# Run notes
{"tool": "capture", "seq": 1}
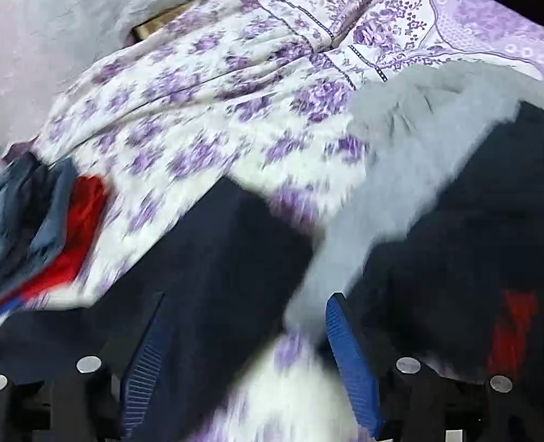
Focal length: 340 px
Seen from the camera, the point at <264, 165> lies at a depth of 30 cm.
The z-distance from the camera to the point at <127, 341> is 8 cm.
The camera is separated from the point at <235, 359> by 19 cm.
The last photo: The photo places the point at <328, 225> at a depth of 23 cm.
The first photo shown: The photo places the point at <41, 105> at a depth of 58 cm.
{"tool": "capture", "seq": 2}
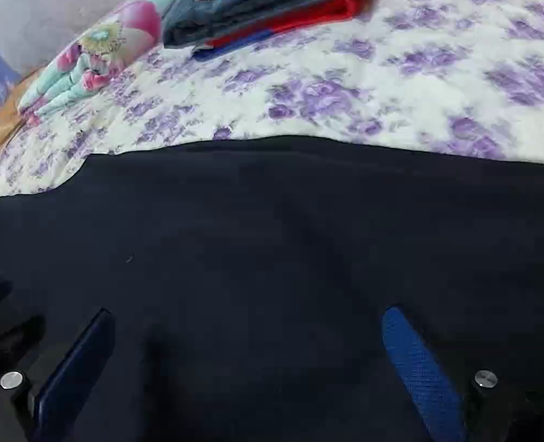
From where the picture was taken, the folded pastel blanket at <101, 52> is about 47 cm away.
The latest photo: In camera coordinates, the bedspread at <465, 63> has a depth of 17 cm.
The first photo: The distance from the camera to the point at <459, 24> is 30 cm.
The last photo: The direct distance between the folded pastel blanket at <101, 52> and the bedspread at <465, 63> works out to 55 cm.
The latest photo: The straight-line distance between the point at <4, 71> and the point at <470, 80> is 164 cm.
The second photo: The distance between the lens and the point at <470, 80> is 16 cm.
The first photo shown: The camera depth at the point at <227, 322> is 19 cm.
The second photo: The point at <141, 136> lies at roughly 30 cm from the camera.
